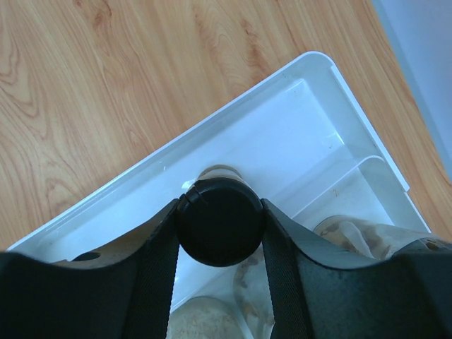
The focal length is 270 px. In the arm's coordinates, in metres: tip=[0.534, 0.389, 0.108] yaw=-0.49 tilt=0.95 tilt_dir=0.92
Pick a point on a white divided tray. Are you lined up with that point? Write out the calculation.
White divided tray: pixel (297, 134)
Going straight down, the gripper lands at: (220, 205)
Error right in the image ≈ 0.086 m
Error up in the image ≈ 0.056 m
Image right, in the arm's axes = (cos(yaw), sin(yaw)) = (cos(-0.49), sin(-0.49)) = (0.882, -0.471)
Image up, in the arm's axes = (-sin(yaw), cos(yaw)) = (0.471, 0.882)
Move = error right · image right + error up · image up = 0.086 · (0.882, -0.471) + 0.056 · (0.471, 0.882) = (0.102, 0.009) m
Target = tip + move = (0.534, 0.389) + (0.102, 0.009) = (0.636, 0.398) m
Length of the move = √(0.102² + 0.009²) = 0.102 m
Lined up (within 0.02 m)? 0.102 ≥ 0.02, so no
